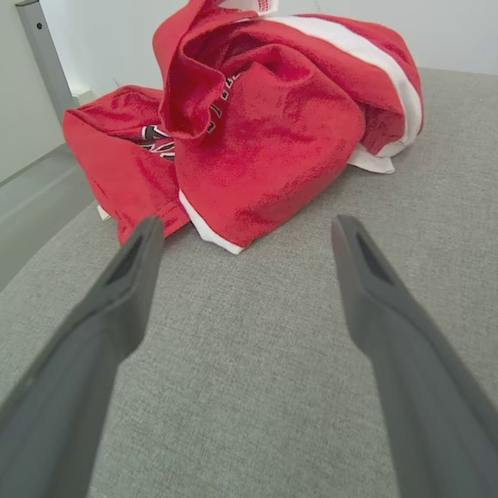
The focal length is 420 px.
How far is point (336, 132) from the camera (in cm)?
24.3
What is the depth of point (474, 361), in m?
0.19
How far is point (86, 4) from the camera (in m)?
0.84
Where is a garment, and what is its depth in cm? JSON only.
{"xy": [288, 102], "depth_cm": 23.8}
